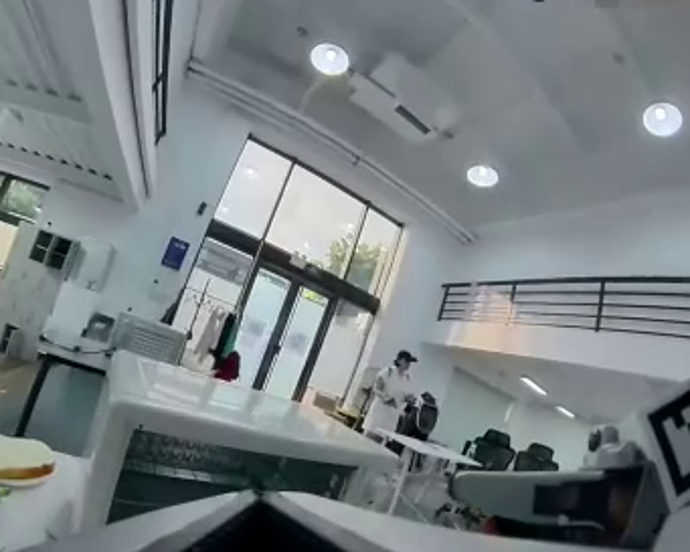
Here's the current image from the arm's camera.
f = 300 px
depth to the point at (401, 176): 599 centimetres
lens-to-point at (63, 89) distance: 192 centimetres
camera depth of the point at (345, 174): 576 centimetres
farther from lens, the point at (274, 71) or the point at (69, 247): the point at (274, 71)
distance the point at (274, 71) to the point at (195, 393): 586 centimetres
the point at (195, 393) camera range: 34 centimetres
